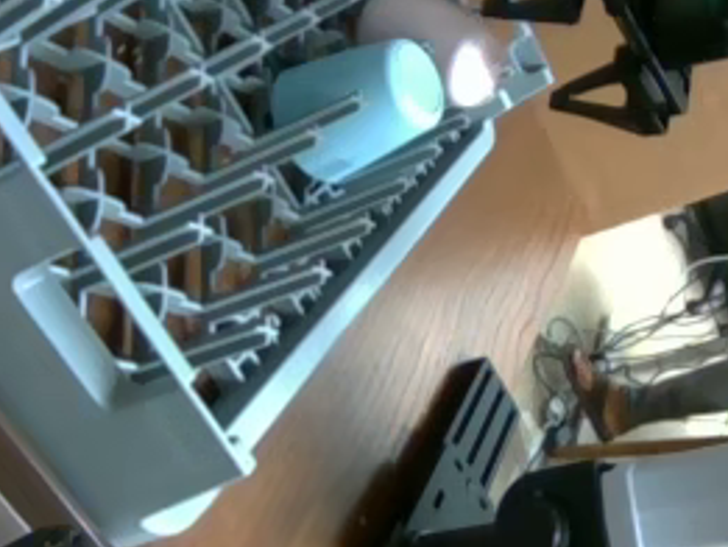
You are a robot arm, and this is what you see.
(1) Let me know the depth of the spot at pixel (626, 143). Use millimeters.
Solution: The spot at pixel (626, 143) sits about 935mm away.
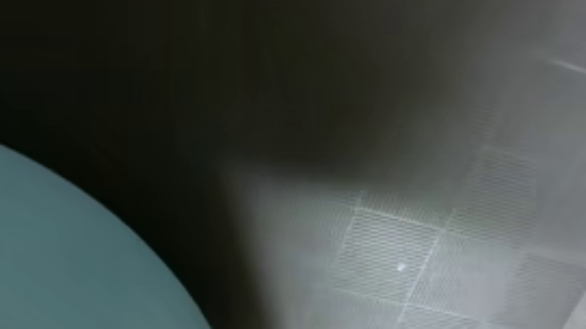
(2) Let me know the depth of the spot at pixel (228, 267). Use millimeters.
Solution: The spot at pixel (228, 267) sits about 93mm away.
